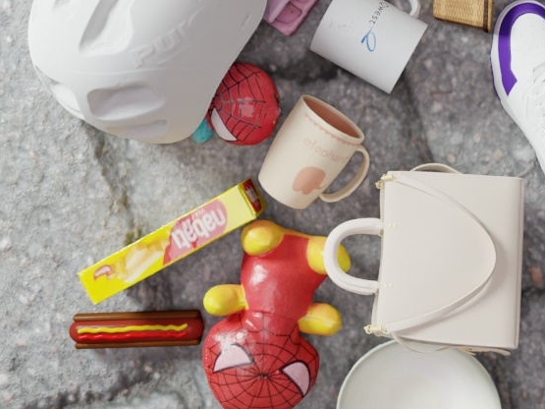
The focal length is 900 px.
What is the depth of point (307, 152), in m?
0.931
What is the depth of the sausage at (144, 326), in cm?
101.8
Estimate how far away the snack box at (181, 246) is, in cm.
98.0
